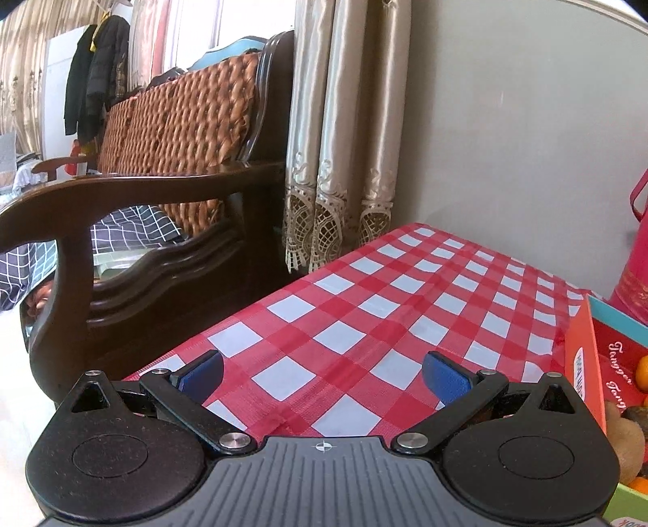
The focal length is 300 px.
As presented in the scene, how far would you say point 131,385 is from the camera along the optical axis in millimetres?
82

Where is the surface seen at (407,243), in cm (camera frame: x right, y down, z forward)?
(12.7, -5.7, 44.7)

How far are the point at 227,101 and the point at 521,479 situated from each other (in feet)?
2.53

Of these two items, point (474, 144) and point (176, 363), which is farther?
point (474, 144)

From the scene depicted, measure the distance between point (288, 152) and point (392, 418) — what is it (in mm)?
525

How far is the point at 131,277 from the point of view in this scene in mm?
490

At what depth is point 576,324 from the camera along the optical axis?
0.23 metres

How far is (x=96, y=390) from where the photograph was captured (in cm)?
7.1

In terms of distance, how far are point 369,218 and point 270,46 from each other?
0.45m

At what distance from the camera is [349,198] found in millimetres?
546

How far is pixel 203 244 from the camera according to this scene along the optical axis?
605 millimetres

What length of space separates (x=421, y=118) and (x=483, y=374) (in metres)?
0.56

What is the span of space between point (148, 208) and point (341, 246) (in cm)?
62.1

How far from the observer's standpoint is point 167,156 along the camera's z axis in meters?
0.79

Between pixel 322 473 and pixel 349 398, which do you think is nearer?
pixel 322 473

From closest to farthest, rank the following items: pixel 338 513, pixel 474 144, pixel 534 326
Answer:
pixel 338 513, pixel 534 326, pixel 474 144

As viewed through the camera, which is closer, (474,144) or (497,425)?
(497,425)

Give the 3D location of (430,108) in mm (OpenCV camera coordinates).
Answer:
(206, -333, 492)

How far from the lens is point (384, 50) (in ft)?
1.38

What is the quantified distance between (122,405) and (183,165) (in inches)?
31.66

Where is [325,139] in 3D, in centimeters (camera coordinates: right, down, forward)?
(0.3, -24.1, 47.9)

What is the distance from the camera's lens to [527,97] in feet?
1.20

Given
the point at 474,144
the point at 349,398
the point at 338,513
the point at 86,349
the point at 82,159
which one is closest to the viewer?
the point at 338,513
